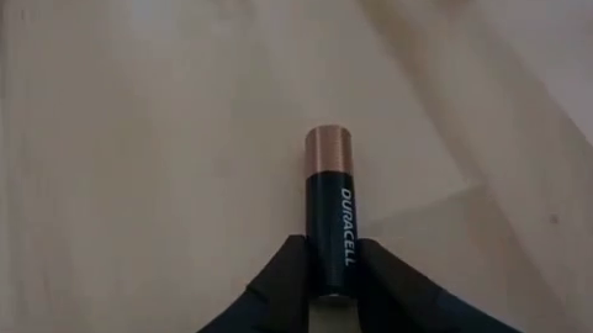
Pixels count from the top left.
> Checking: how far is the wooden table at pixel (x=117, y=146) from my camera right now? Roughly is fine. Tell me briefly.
Close to 12 cm.
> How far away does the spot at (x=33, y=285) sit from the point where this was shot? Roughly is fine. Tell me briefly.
Roughly 10 cm.
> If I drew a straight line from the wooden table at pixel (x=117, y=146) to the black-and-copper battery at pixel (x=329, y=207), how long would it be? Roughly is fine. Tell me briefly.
Around 7 cm.
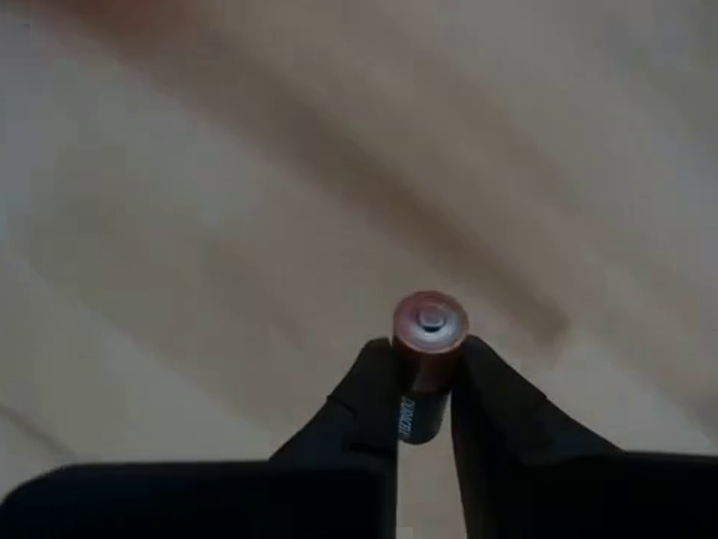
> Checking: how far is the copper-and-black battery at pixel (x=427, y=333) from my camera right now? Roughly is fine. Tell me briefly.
Close to 9 cm.
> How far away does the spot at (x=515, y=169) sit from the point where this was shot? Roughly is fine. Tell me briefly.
Roughly 14 cm.
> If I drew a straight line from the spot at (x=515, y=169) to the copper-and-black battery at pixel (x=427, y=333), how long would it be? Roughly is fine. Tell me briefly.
Around 7 cm.
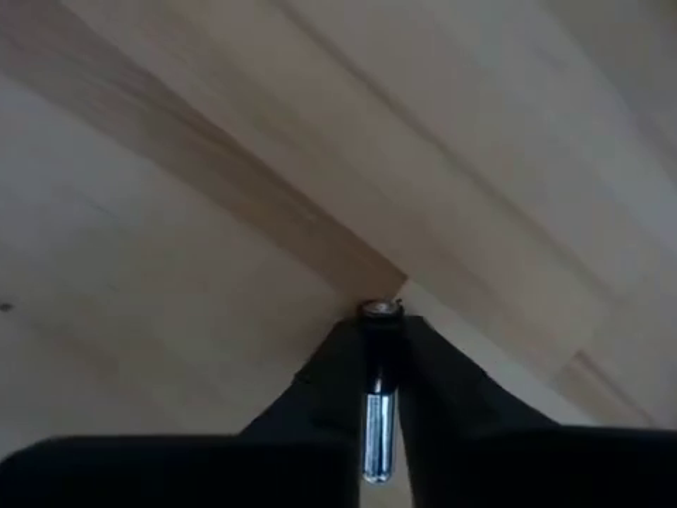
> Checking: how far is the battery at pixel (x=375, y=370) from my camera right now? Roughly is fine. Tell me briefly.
Close to 10 cm.
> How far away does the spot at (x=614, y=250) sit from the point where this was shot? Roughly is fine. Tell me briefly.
Roughly 11 cm.
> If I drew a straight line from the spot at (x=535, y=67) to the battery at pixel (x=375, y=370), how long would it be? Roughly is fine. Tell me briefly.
Around 7 cm.
